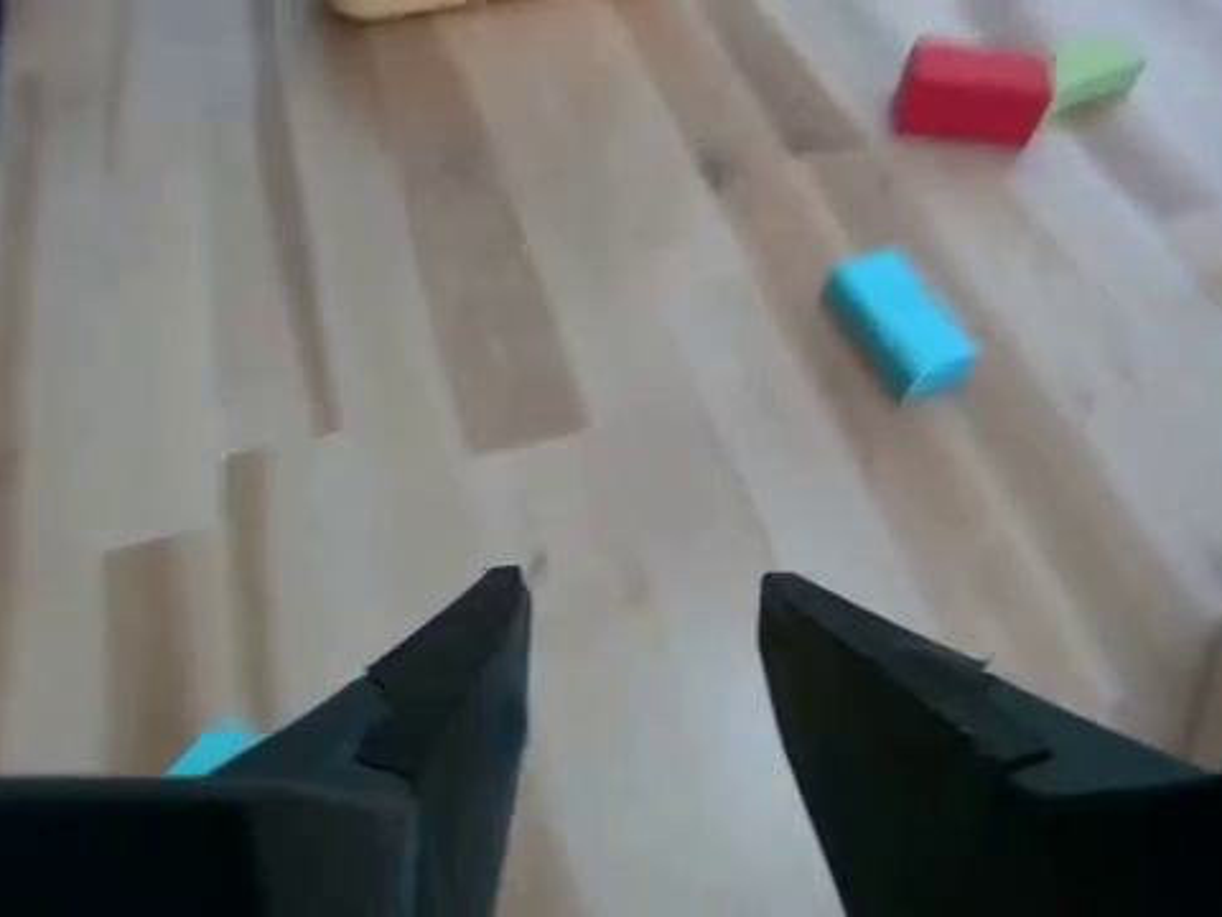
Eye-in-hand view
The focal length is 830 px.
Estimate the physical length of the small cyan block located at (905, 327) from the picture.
0.063 m
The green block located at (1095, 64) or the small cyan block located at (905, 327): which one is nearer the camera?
the small cyan block
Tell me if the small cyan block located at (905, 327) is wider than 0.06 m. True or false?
false
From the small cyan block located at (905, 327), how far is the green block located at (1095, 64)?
0.205 m
